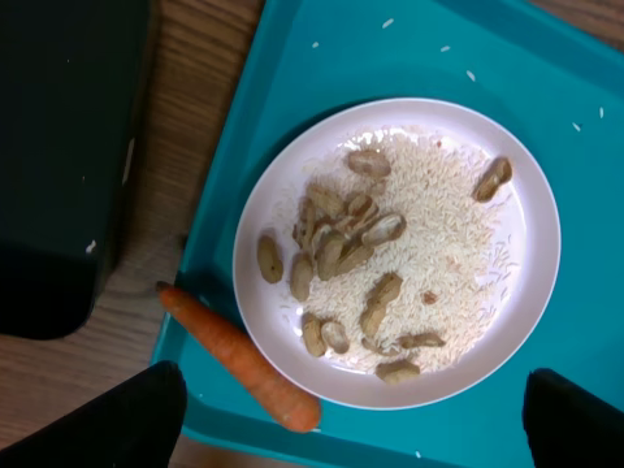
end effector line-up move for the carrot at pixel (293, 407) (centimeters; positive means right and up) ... (-4, -13)
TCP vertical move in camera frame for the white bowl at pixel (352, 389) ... down
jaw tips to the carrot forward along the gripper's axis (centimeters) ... 11
